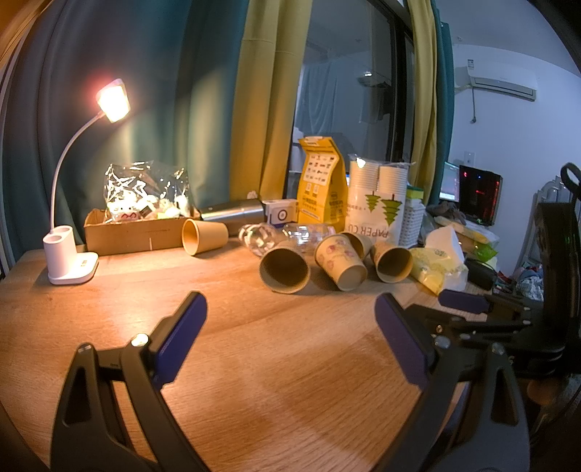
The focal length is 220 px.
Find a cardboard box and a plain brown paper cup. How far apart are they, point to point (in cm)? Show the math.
Cardboard box: pixel (140, 235), depth ≈ 37.3 cm
Plain brown paper cup: pixel (200, 236), depth ≈ 39.4 cm
Offset across the image ≈ 13.1 cm
Depth offset = 39.4 − 37.3 = 2.1 cm
Total distance = √(offset across the image² + depth offset²) = √(13.1² + 2.1²) = 13.3 cm
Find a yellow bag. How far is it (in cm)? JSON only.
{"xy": [321, 195], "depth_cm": 54.9}
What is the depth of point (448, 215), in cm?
53.0
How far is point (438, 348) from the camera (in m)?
0.063
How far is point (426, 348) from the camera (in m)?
0.064
